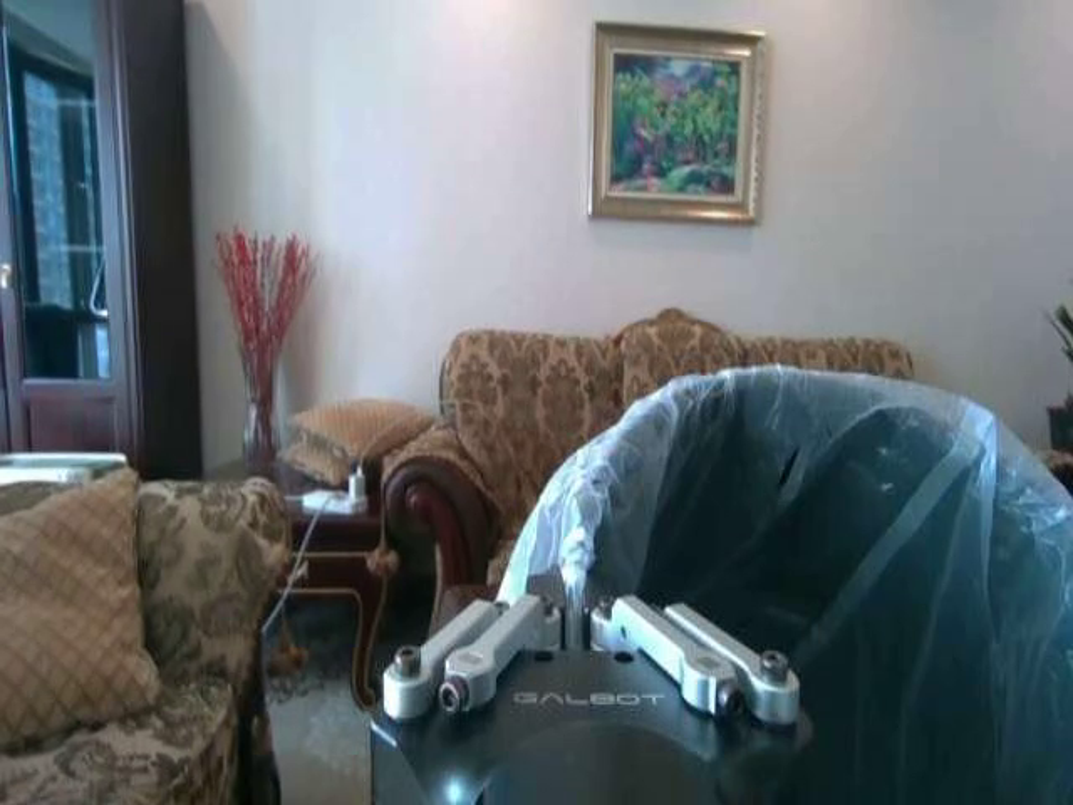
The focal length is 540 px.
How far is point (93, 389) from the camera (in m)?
2.087
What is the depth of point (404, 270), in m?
2.556
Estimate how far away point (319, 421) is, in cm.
210.2
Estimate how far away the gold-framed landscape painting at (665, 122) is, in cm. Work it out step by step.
Physical size ≈ 80.2 cm
Edges: (594, 120), (760, 126)
Size in the image = √((760 − 594)² + (126 − 120)²) = 166 px
Distance from the camera = focal length × physical size / size in the image = 540 × 80.2 / 166 = 260.9 cm
